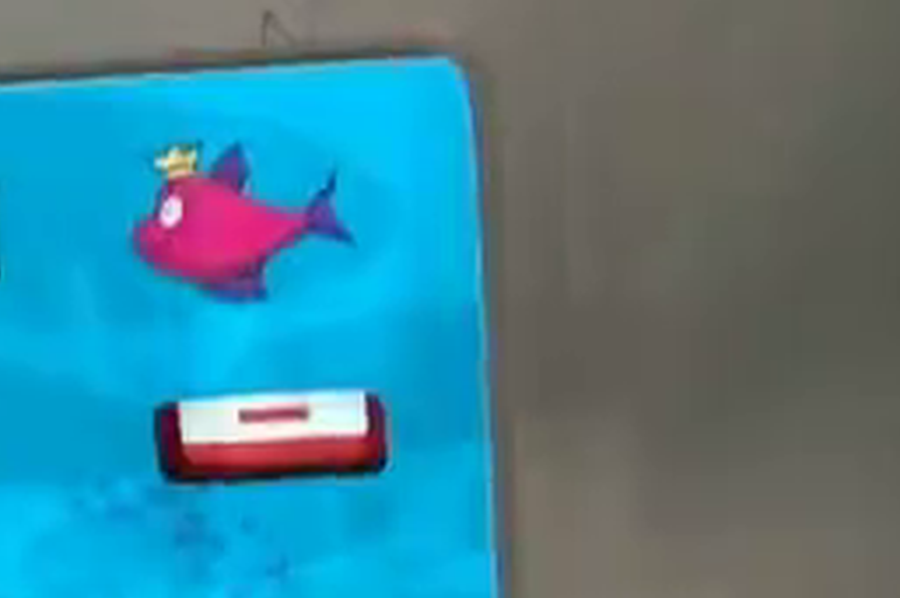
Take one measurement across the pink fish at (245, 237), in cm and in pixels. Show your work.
True size ≈ 1.8 cm
Opposite edges: (211, 164), (264, 278)
Apparent size = √((264 - 211)² + (278 - 164)²) = 126 px
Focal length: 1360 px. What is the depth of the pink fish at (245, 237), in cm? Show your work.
Distance = focal length · true size / apparent size = 1360 · 1.8 / 126 = 19.4 cm
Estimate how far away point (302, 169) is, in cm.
18.8
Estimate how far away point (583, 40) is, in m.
0.186
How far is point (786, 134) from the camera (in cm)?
18.8
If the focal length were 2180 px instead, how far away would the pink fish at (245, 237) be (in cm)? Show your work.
Distance = focal length · true size / apparent size = 2180 · 1.8 / 126 = 31.1 cm
